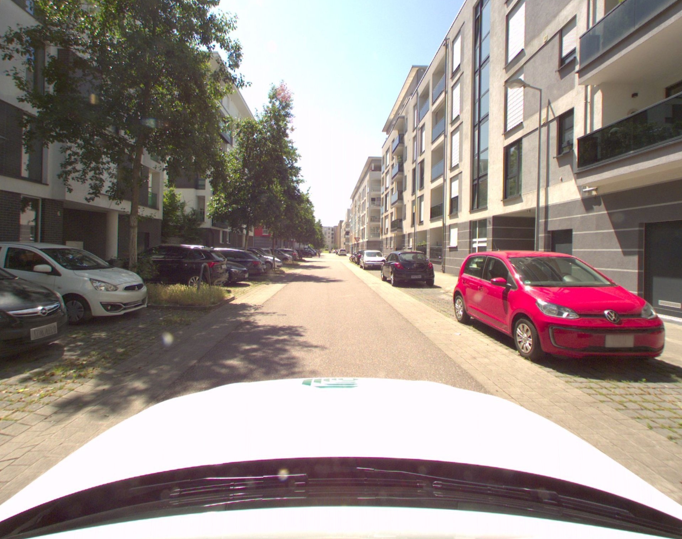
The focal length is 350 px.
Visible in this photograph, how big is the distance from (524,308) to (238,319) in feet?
17.6

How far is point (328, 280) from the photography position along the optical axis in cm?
1716

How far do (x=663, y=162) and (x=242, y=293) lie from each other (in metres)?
11.2

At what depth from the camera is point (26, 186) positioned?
11.3m

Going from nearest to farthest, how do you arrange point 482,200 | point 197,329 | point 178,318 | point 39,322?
1. point 39,322
2. point 197,329
3. point 178,318
4. point 482,200

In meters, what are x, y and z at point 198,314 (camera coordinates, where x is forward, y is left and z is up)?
(7.77, 3.25, -1.00)

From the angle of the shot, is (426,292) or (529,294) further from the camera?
(426,292)

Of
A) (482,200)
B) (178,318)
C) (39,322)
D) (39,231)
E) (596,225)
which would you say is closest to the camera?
(39,322)

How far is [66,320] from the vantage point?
15.9 feet

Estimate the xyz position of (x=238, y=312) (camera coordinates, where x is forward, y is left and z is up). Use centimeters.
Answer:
(805, 241, -98)

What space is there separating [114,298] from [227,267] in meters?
5.94

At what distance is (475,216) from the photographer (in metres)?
17.8

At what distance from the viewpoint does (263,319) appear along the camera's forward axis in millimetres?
7272

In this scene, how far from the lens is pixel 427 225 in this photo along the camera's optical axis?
86.0 ft

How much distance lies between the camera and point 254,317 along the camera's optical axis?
759 centimetres

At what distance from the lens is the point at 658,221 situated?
27.1 ft

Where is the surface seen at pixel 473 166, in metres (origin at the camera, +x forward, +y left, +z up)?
(18.37, -7.00, 5.42)

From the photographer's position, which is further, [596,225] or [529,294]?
[596,225]

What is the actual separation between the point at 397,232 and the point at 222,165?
27319 millimetres

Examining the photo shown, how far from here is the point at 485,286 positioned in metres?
6.13

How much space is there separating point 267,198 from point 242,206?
1.52 metres

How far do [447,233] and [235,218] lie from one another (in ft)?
45.7

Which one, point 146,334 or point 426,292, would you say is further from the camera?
point 426,292
